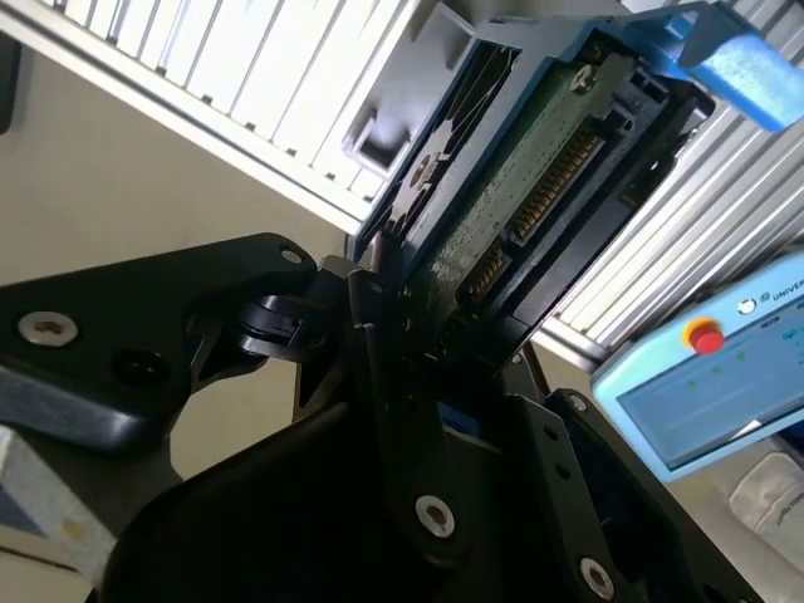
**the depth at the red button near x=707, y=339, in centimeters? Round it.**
48cm

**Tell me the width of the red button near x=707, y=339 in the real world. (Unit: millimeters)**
29mm

